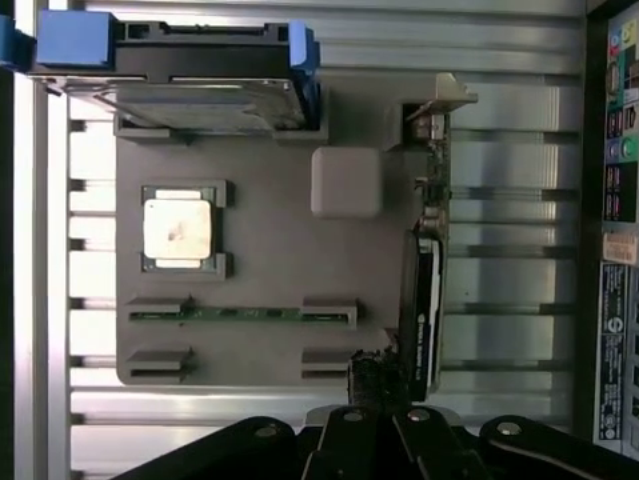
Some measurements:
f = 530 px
Operator: how far apart the gpu at column 418, row 290 and the tray at column 276, row 259
Robot: ~11.2 cm
Operator: how far apart the spot at column 544, row 260 and the spot at column 88, row 284
Robot: ~31.2 cm
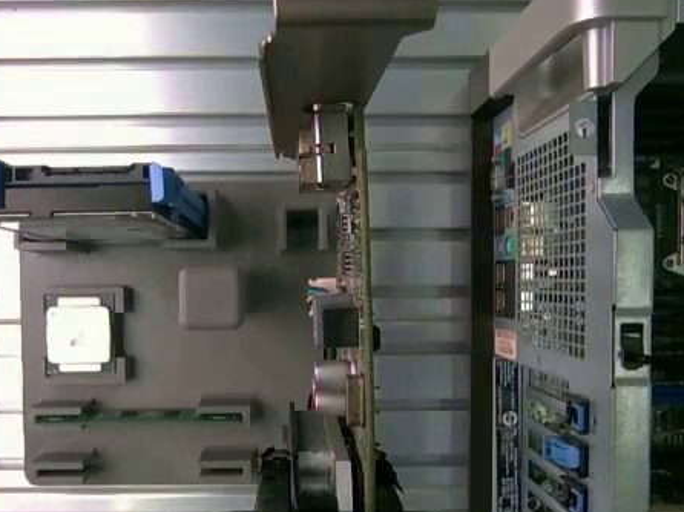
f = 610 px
Operator: how far apart the spot at column 494, row 160 and the spot at column 566, row 305
Robot: ~13.2 cm
Operator: how far apart the spot at column 410, row 193 and the spot at column 454, row 414
Robot: ~15.7 cm
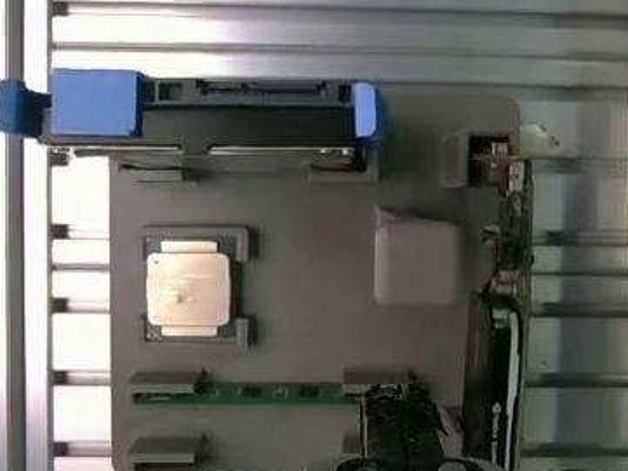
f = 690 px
Operator: how far apart the hard drive at column 195, row 117 and the holder at column 315, row 219
Robot: ~15.6 cm
Operator: how far apart the spot at column 37, row 306 and the spot at column 425, row 112
Robot: ~23.5 cm
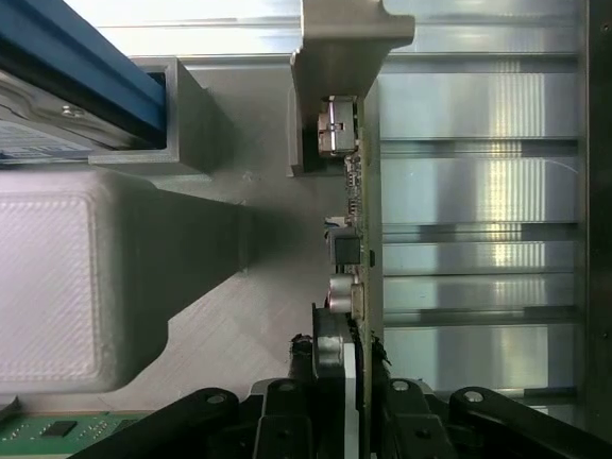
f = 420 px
Operator: how far apart the spot at column 432, row 375 and the spot at column 347, row 411
Robot: ~10.3 cm
Operator: how far apart the spot at column 545, row 266 and the spot at column 490, row 247
Robot: ~2.8 cm
